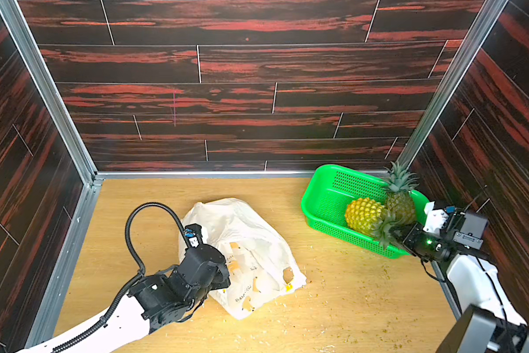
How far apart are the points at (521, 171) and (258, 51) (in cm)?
69.5
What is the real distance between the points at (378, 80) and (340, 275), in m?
0.59
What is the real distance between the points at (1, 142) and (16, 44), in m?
0.28
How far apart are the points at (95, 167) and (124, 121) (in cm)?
29.1
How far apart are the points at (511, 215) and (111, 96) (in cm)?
111.5
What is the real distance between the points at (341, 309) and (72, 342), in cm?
71.2
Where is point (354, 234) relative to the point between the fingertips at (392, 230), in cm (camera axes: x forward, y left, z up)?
8.0, 7.2, -1.6
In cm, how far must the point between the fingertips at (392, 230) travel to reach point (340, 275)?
20.3
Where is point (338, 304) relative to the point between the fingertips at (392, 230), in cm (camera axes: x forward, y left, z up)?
3.8, 13.3, -21.2
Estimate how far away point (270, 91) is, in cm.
97.9
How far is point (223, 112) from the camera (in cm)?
103.6
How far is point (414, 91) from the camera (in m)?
0.98
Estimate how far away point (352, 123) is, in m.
1.08
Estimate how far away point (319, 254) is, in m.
1.02
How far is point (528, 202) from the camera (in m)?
0.71
